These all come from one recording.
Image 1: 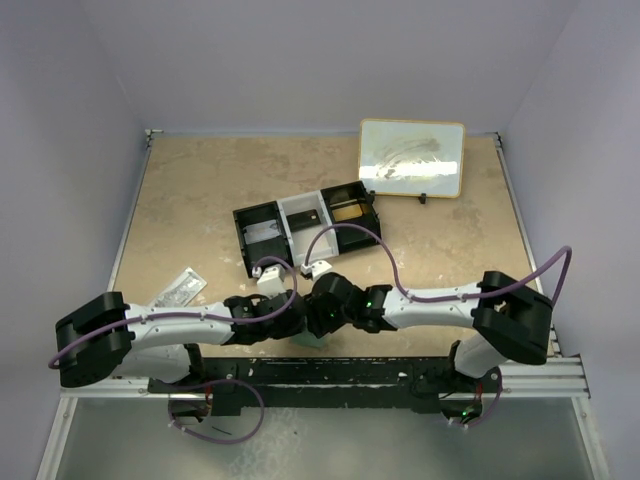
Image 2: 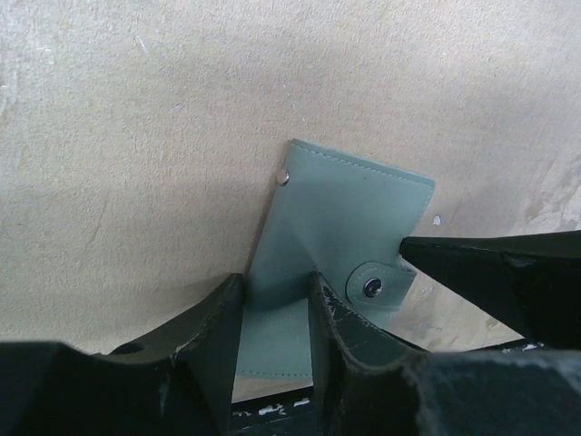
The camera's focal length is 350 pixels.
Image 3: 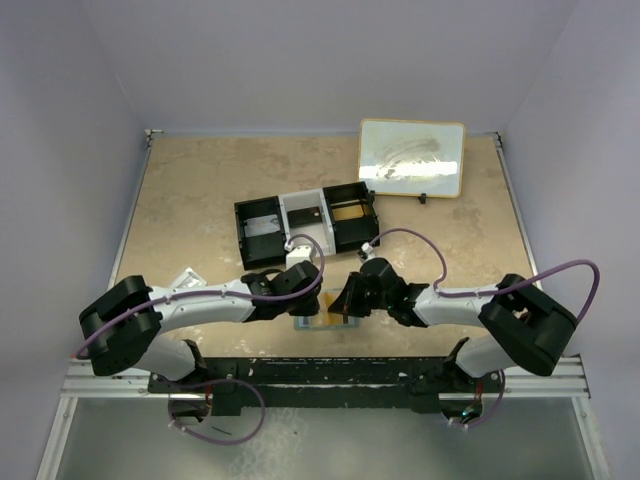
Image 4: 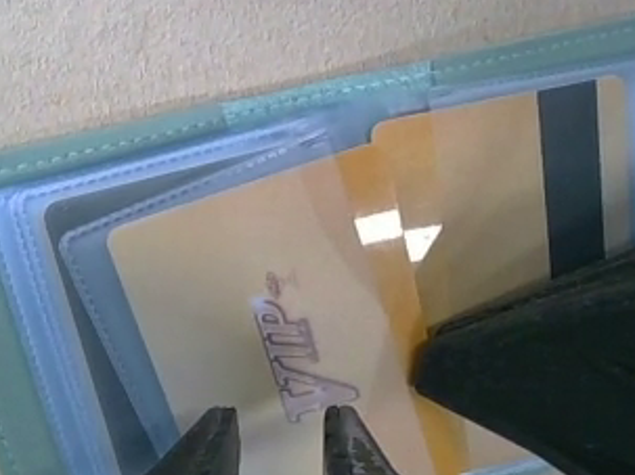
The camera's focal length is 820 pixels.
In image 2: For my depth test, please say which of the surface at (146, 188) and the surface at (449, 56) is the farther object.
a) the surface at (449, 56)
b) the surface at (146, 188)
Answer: a
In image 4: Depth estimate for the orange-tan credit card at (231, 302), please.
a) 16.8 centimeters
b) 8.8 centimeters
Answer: a
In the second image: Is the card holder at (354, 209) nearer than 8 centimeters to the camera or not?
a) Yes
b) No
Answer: b
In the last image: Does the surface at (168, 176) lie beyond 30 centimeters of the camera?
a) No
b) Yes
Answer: a
